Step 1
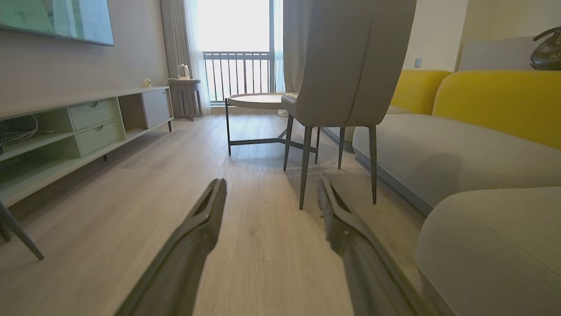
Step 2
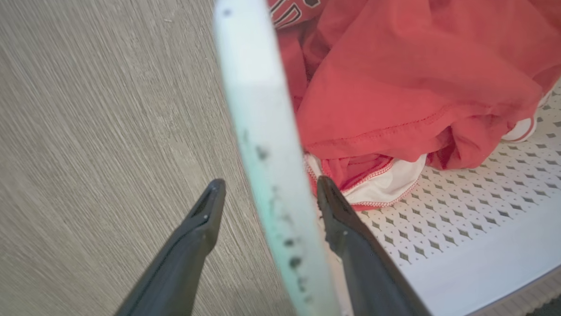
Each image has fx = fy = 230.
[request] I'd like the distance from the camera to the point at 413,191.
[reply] Around 20 centimeters
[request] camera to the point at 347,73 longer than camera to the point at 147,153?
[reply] No
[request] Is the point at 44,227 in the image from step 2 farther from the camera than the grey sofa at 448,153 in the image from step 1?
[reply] No
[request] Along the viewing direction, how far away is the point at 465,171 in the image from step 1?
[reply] Around 82 centimeters
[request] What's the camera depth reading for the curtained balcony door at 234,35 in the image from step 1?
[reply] Around 353 centimeters
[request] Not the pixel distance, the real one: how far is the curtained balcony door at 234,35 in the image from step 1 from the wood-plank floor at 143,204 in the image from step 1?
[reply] Around 320 centimeters
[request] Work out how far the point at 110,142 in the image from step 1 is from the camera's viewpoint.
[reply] Around 155 centimeters
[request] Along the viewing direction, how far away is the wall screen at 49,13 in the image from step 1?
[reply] Around 134 centimeters
